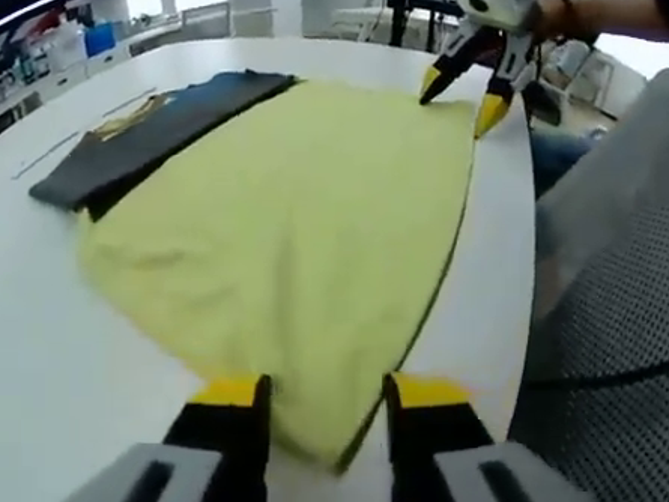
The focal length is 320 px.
1. Can you tell how far point [130, 137] is from the camera?
289 millimeters
2. Is point [517, 185] farther from the camera than point [481, 361], or is it the other way around?
Point [517, 185]
3. Tell me if point [200, 167] is farther away than point [149, 108].
No
4. Answer this for the image: point [166, 54] closer to the camera than point [463, 206]?
No
5. Point [517, 185] and point [481, 361]: distance?
171 millimeters
